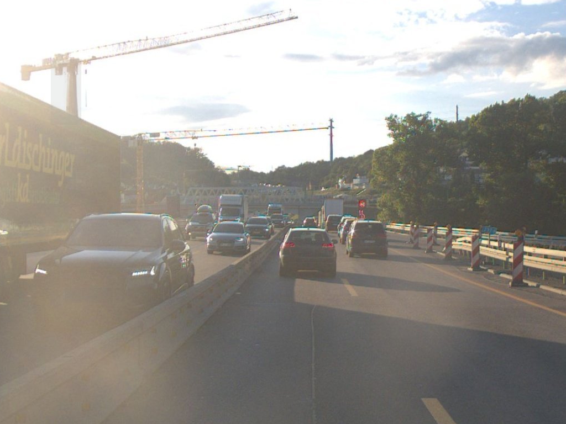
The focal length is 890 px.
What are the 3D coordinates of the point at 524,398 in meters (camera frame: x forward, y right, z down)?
(8.15, 2.24, 1.66)

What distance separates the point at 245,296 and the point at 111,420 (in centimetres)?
1284

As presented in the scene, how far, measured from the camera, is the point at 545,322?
48.3 feet

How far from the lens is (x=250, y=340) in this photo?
12.3 m

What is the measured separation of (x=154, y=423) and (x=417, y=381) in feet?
9.96

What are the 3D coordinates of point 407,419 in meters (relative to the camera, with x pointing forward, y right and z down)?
(7.22, 1.01, 1.62)

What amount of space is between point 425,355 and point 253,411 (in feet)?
12.7

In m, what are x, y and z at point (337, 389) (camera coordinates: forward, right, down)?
(8.64, 0.54, 1.65)

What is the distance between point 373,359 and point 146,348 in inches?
112

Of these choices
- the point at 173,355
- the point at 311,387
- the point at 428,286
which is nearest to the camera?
the point at 311,387

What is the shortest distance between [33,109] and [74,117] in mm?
3340

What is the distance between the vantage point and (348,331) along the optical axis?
13.5 m

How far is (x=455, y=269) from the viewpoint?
31.5 meters

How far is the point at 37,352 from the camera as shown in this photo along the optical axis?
1107 cm

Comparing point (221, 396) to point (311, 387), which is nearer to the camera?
point (221, 396)

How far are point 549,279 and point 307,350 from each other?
1666cm

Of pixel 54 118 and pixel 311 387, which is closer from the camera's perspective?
pixel 311 387

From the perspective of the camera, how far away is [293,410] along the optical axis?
7.63 m

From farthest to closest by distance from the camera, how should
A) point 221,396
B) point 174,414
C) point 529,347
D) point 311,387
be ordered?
point 529,347
point 311,387
point 221,396
point 174,414

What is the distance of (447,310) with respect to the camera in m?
16.9

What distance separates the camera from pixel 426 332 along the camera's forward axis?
13270 millimetres

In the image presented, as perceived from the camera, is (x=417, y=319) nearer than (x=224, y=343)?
No

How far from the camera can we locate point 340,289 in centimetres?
2197
